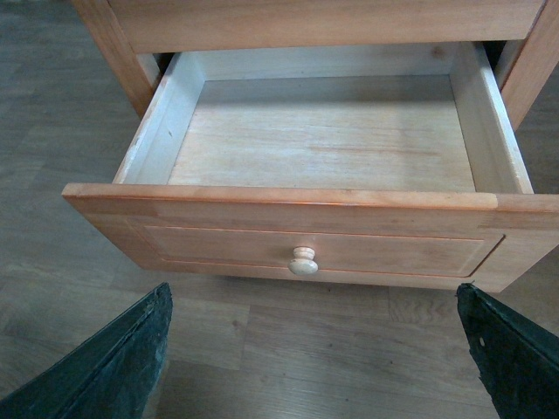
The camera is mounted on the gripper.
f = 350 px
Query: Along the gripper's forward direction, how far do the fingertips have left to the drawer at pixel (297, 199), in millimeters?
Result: roughly 134 mm
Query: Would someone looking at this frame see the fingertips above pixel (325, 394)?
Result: yes
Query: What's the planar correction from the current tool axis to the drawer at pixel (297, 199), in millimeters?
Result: right by 3 mm; down by 40 mm
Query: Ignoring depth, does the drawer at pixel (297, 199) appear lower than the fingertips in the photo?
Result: no
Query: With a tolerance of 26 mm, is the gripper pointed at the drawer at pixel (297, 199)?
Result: no
